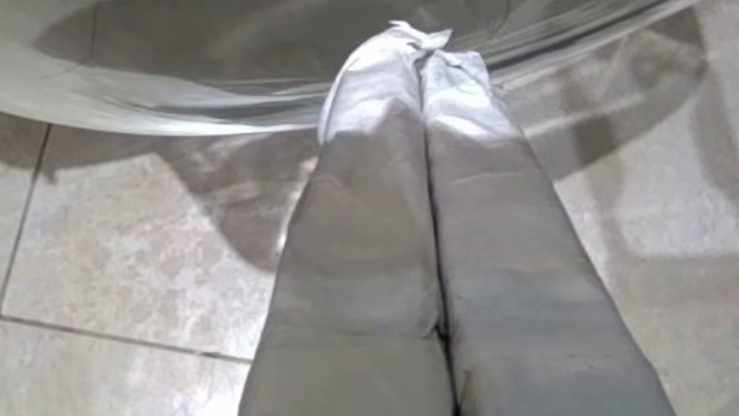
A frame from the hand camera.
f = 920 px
Is the point at (x=150, y=174) less than 100cm out from the lens? True or false?
True
i need the depth for the point at (x=85, y=229)
About 71.1cm
is the point at (x=660, y=81) further away than 200cm from cam
True or false?
False
Please verify whether the lens is less than 40cm from the point at (x=176, y=326). True or false?
False
I'd like the distance from the camera to the point at (x=181, y=302).
About 70.2cm
Check whether the distance from the camera to the point at (x=667, y=228) exceeds 54cm. True or false?
True
What's the range from the camera to the point at (x=711, y=40)?
About 76.1cm
